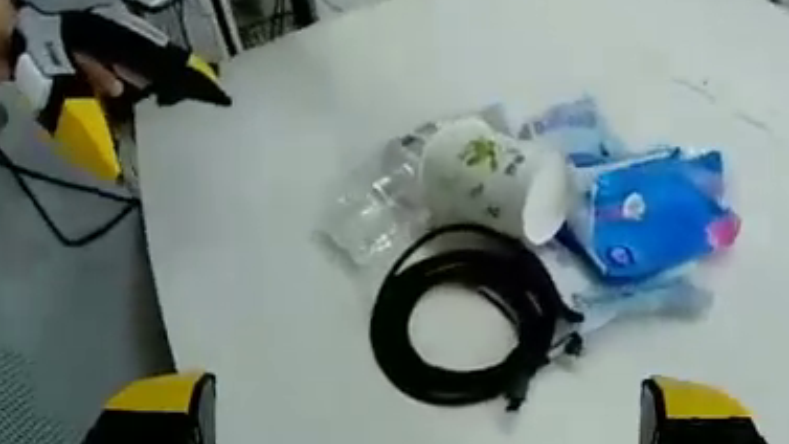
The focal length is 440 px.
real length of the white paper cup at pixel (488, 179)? My estimate is 9.7 cm.
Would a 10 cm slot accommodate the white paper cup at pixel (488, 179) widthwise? Yes
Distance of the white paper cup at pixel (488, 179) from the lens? Approximately 25.3 cm.
